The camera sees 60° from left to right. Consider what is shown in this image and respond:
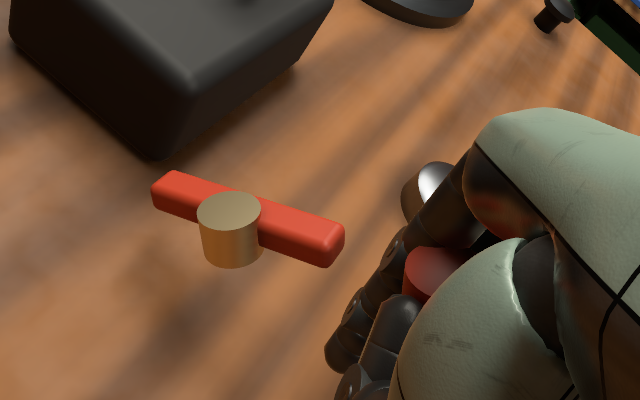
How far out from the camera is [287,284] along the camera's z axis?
246mm

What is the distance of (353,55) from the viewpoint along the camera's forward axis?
14.45 inches

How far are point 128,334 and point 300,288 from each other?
0.077m

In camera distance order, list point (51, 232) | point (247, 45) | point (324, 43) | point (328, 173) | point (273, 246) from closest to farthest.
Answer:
1. point (273, 246)
2. point (51, 232)
3. point (247, 45)
4. point (328, 173)
5. point (324, 43)

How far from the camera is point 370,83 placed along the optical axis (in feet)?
1.179

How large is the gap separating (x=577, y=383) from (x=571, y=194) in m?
0.028

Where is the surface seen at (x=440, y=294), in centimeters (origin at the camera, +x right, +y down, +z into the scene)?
(2.1, 1.6, 9.6)

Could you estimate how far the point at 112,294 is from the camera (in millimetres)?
206

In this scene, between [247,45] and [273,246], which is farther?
[247,45]

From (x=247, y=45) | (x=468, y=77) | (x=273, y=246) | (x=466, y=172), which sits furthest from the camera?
(x=468, y=77)

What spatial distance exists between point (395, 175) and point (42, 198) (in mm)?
187

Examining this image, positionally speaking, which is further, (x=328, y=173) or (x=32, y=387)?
(x=328, y=173)

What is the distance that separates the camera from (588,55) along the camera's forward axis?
0.580 m

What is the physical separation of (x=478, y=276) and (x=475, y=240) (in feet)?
0.211

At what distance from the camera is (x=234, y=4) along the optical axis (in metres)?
0.243

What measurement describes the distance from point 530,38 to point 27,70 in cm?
44.8

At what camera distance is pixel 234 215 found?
0.172 meters

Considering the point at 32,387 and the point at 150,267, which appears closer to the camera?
the point at 32,387

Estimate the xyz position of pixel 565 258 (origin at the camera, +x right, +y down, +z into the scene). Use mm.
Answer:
(34, 8, 77)

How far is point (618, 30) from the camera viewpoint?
6.395 feet

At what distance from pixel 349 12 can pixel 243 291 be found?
0.241m

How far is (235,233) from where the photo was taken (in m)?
0.168

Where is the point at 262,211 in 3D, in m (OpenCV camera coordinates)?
(-0.018, 0.004, 0.177)
